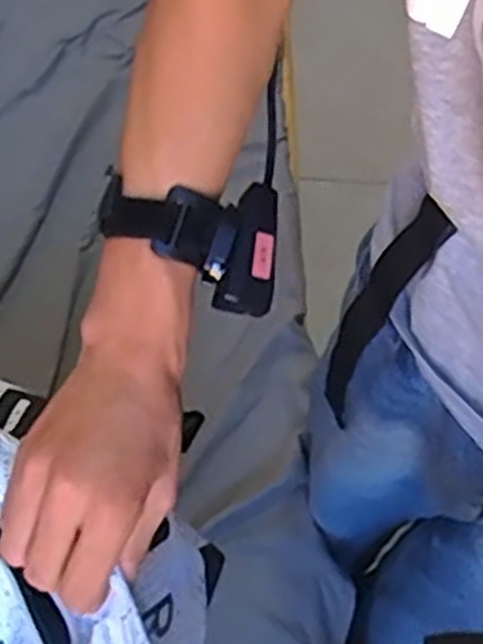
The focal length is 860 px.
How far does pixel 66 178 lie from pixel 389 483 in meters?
0.53

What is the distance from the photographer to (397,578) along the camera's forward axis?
776mm

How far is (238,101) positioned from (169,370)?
14.1 cm

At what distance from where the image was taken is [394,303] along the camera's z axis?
19.41 inches

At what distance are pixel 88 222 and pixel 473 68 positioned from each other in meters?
0.70

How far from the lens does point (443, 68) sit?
0.33 m

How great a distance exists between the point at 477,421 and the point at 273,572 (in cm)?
41.4

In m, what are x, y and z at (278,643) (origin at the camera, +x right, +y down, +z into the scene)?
(0.034, 0.295, 0.810)

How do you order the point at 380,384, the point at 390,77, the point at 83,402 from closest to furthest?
1. the point at 83,402
2. the point at 380,384
3. the point at 390,77

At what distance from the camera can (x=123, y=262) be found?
432 millimetres

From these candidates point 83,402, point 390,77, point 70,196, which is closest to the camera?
point 83,402

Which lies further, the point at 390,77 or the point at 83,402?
the point at 390,77

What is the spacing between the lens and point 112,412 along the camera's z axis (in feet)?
1.35

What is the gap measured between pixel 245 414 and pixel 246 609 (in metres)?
0.19

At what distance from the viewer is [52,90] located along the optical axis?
1054 mm

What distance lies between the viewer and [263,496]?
840 millimetres

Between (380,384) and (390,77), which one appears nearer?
(380,384)

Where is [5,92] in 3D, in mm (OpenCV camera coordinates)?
(-290, -284, 1043)

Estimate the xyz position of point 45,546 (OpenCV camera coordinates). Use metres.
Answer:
(-0.090, 0.103, 0.401)

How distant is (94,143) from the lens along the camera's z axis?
101.5 centimetres

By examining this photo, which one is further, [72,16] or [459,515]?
[72,16]

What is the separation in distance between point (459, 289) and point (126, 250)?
0.17 m

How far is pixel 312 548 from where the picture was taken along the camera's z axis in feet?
2.73
